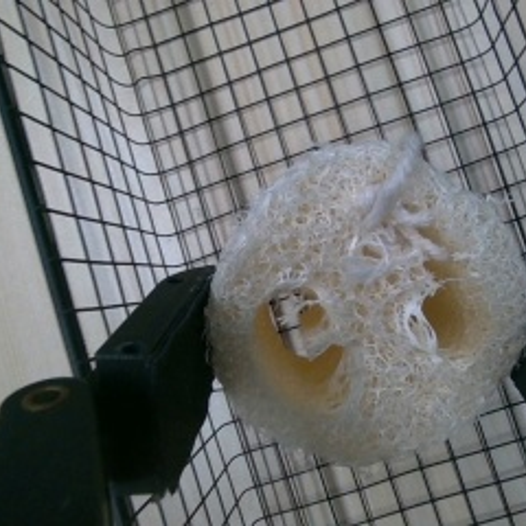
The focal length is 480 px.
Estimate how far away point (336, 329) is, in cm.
7.4
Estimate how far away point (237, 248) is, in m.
0.07
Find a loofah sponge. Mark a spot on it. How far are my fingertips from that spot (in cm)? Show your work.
Where the fingertips would meet: at (354, 290), depth ≈ 11.2 cm
Loofah sponge: at (371, 305), depth ≈ 7.3 cm
Forward = object depth - fingertip depth = 7.3 - 11.2 = -3.9 cm
Right of the fingertips ≈ -0.1 cm
Down from the fingertips ≈ 0.0 cm
Straight-line distance = √(forward² + right² + down²) = √((-3.9)² + (-0.1)² + 0.0²) = 3.9 cm
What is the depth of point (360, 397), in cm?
7.5
